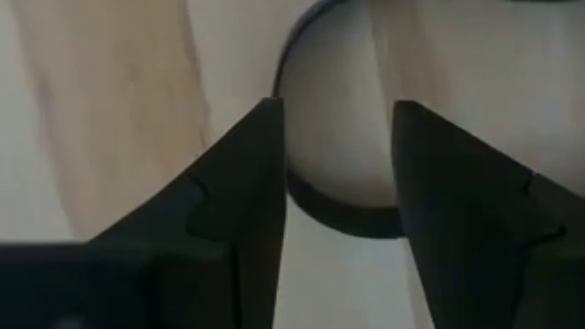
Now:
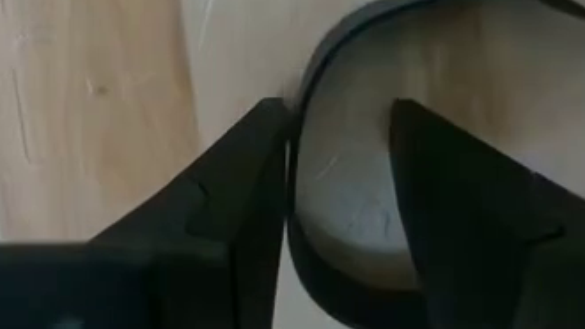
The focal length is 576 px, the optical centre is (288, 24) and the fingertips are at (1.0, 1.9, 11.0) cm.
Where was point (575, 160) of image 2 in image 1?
[493, 106]
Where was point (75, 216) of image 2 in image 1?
[116, 180]
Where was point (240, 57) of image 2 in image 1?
[234, 39]
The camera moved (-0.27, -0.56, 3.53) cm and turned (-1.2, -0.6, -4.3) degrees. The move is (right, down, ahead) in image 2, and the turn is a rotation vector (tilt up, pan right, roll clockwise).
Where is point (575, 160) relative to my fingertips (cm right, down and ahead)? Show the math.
Match in image 1: (493, 106)
Lens distortion: small
Without the rotation = (493, 106) rotated by (1.2, 0.6, 4.3) degrees = (493, 109)
Parallax in x = 493 − 575 = -82 px
Pixels from centre = 493 − 288 = 205 px
Depth = (focal length × move right − pixels from centre × move ahead) ÷ parallax = (576 × (-0.27) − 205 × 3.53) ÷ (-82) = (-155.52 − 723.65) ÷ (-82) = -879.17 ÷ (-82) = 10.7 cm
Right of the camera = (x − centre x) × depth ÷ focal length = (575 − 288) × 10.7 ÷ 576 = 5.3 cm
Down from the camera = (y − centre y) × depth ÷ focal length = (160 − 24) × 10.7 ÷ 576 = 2.5 cm
From the fingertips = (right, down, depth) − fingertips = (5.3, 2.5, 10.7) − (1.0, 1.9, 11.0) = (4.3, 0.6, -0.3) cm
Between the fingers? maybe
